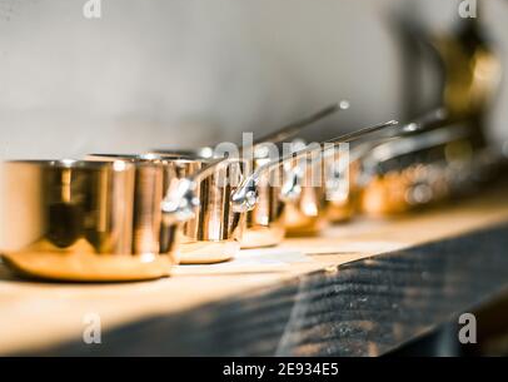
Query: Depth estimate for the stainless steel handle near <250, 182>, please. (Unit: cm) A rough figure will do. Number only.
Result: 80
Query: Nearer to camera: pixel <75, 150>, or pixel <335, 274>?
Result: pixel <335, 274>
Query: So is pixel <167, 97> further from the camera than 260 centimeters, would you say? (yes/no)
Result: no
